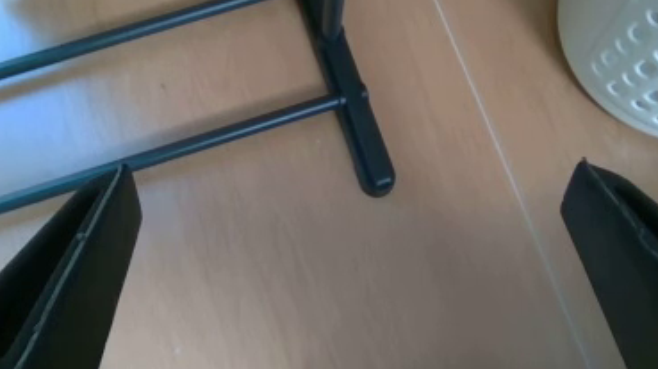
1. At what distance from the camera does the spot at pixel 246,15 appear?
Approximately 30.2 inches.
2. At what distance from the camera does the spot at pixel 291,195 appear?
Approximately 28.3 inches.
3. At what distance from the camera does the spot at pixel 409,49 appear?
Approximately 30.3 inches.
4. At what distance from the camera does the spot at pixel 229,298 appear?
Approximately 27.0 inches.
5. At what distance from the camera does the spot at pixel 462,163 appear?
Approximately 29.0 inches.
